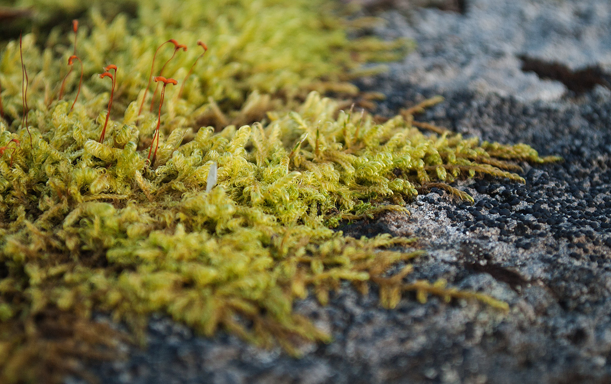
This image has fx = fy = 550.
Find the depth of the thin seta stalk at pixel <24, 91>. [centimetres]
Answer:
The estimated depth of the thin seta stalk at pixel <24, 91> from the camera is 8.3 centimetres.
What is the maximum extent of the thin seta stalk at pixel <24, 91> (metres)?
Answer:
Taking its longest dimension, the thin seta stalk at pixel <24, 91> measures about 0.017 metres.
